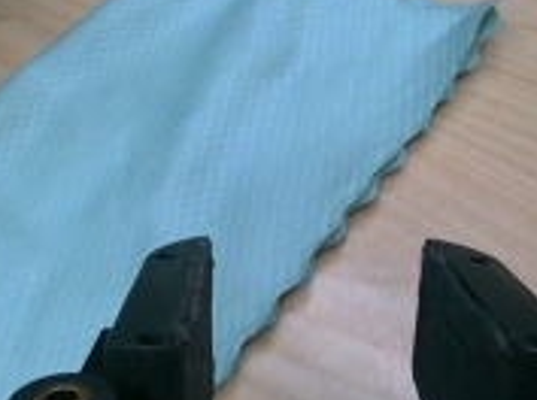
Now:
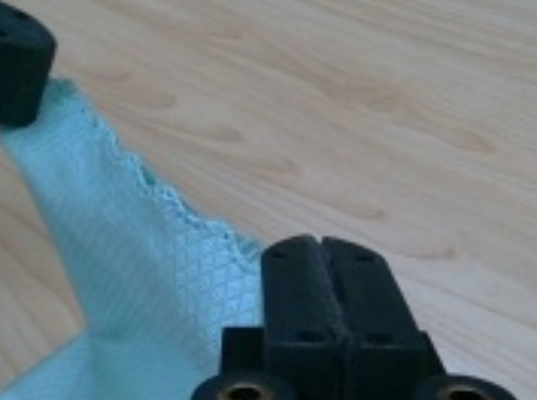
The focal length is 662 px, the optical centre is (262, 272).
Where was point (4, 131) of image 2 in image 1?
moved
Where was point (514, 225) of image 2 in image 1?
out of view
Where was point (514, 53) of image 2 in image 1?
out of view
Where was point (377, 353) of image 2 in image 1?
on the gripper
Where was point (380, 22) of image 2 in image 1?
out of view
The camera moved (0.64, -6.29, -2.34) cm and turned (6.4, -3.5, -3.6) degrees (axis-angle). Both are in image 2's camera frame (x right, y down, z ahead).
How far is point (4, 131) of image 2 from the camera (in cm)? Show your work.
In image 1: it moved, so can't triangulate
Depth ≈ 17.3 cm
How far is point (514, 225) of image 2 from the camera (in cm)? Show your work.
In image 1: out of view, so can't triangulate
Depth ≈ 24.8 cm
